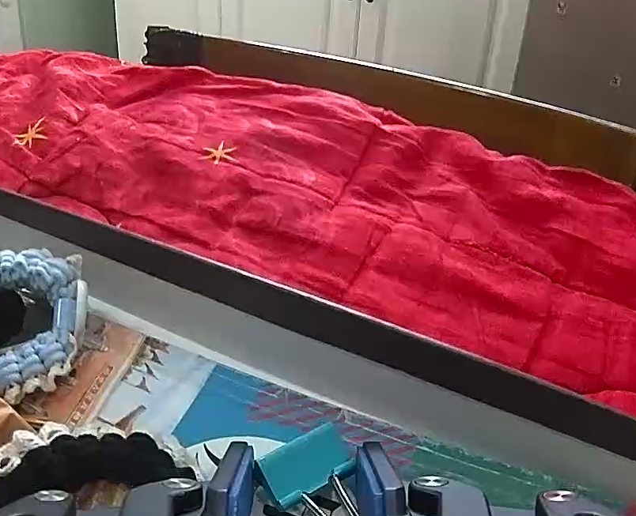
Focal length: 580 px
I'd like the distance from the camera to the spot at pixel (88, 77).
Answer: around 40.1 cm
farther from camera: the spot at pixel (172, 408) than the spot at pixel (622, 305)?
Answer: no
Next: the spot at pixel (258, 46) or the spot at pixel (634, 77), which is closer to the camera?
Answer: the spot at pixel (258, 46)
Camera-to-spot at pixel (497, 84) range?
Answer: around 144.6 cm
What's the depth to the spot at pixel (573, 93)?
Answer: around 104.0 cm
